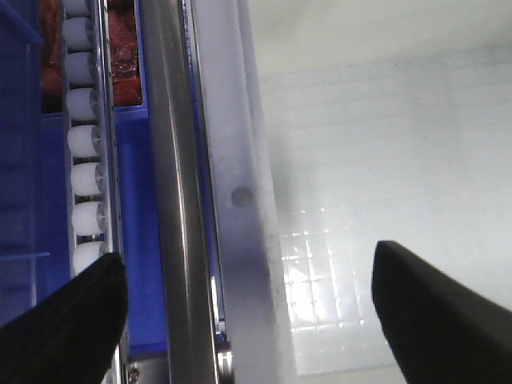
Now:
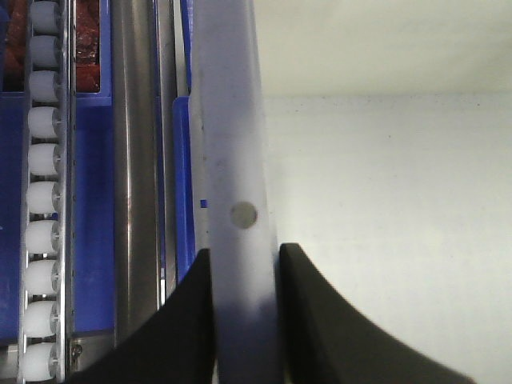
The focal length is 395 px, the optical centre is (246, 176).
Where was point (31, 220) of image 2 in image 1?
[78, 243]
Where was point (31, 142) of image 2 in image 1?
[73, 163]
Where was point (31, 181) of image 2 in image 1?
[76, 202]
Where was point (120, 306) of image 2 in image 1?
[172, 329]
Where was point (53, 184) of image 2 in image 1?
[97, 204]
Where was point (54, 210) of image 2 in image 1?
[100, 230]
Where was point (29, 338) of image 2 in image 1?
hidden
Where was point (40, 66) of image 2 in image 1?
[76, 85]
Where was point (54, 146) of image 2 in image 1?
[95, 165]
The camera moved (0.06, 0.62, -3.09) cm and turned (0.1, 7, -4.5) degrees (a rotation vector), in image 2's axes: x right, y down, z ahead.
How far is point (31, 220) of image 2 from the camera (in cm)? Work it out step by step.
Match in image 1: (78, 243)
Lens distortion: small
Without the rotation = (78, 243) rotated by (-0.1, -7, 4.5) degrees = (12, 232)
Disparity in x = 12 - 31 = -19 px
Pixels from centre = 12 - 246 = -234 px
Depth = (focal length * move right - pixels from centre * move ahead) / disparity = (395 * 0.06 - (-234) * (-3.09)) / (-19) = (23.7 - 723.06) / (-19) = -699.36 / (-19) = 36.8 cm
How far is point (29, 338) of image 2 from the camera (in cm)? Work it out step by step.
Match in image 1: hidden, so can't triangulate
Depth: about 34.8 cm
